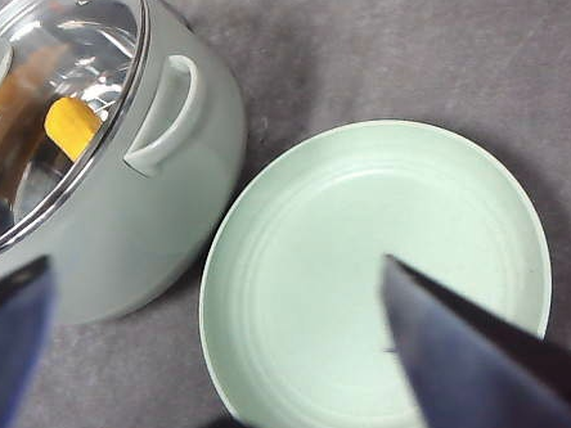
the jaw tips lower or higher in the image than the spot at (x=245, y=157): lower
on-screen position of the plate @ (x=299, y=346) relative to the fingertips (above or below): below
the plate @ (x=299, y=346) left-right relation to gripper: right
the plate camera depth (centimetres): 8.9
